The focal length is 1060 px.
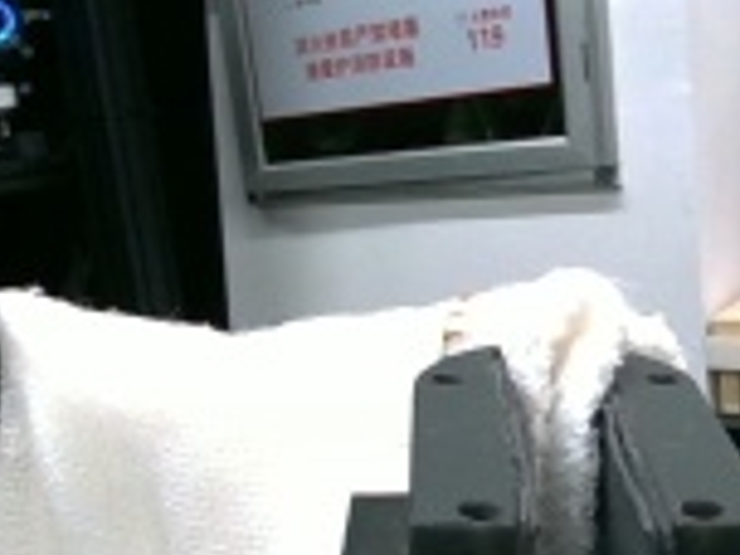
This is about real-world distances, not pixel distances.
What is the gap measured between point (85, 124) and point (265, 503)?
138.0 cm

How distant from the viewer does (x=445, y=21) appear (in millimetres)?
1425

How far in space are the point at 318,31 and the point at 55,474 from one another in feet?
4.73

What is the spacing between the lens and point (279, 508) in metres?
0.13

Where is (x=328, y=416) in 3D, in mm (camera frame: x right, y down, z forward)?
(-5, 17, 129)

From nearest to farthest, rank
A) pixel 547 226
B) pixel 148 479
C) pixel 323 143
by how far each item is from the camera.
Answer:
pixel 148 479, pixel 547 226, pixel 323 143

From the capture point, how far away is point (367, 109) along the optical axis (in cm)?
153.1

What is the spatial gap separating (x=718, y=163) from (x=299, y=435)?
128.3 centimetres

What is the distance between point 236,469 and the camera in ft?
0.46

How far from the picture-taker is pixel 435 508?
0.252ft

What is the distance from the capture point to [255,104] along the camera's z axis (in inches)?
65.13

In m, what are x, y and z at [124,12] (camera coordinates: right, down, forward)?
(-0.314, -0.340, 1.431)

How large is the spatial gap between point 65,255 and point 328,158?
40.1 cm

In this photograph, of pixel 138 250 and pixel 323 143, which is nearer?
pixel 138 250

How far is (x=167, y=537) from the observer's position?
0.497 feet

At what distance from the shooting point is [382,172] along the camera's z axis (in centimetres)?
153.0

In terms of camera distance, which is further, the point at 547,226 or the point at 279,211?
the point at 279,211

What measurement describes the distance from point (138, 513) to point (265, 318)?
1606 millimetres

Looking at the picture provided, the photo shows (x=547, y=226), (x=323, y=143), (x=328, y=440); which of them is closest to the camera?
(x=328, y=440)

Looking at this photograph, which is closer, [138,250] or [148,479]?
[148,479]

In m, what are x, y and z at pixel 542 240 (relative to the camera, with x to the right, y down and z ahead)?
(0.233, -0.047, 1.411)

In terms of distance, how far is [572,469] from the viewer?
9.3cm

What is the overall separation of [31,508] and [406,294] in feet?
4.62
